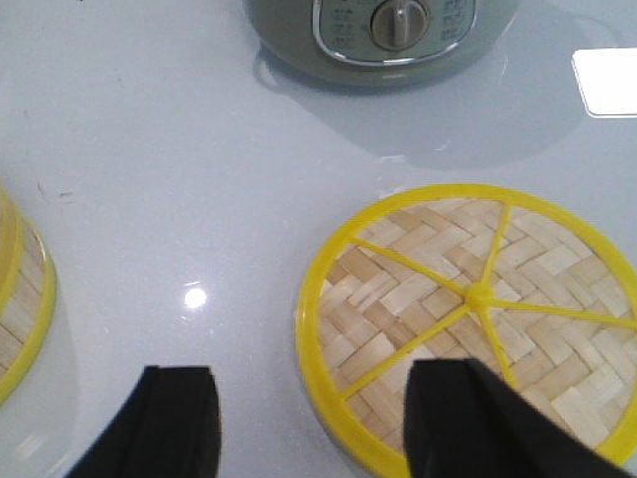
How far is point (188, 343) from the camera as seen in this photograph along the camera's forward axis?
404mm

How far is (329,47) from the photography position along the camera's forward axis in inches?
18.55

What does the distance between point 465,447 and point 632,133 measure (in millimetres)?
475

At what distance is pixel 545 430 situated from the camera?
0.277 feet

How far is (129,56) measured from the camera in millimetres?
574

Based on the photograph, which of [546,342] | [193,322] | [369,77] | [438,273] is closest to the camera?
[546,342]

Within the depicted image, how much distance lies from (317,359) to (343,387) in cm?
2.4

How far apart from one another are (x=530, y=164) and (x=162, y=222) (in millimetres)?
287

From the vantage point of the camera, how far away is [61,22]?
0.609m

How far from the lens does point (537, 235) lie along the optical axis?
409 mm

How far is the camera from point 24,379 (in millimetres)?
393

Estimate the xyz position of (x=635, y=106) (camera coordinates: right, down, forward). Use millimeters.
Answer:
(256, -107, 508)

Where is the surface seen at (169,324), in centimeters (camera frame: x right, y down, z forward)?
(-10.1, 5.8, 41.2)

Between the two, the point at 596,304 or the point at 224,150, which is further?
the point at 224,150

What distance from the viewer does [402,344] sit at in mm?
362

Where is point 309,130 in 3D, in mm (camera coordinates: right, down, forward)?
(-7, -90, 509)

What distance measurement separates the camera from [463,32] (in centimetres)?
47.0

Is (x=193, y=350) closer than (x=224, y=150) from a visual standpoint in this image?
Yes

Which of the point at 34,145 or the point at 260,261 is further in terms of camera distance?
the point at 34,145

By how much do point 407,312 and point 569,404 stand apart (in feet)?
0.329

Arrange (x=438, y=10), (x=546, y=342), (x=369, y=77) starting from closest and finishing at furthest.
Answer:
(x=546, y=342) < (x=438, y=10) < (x=369, y=77)

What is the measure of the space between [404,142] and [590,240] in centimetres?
16.1
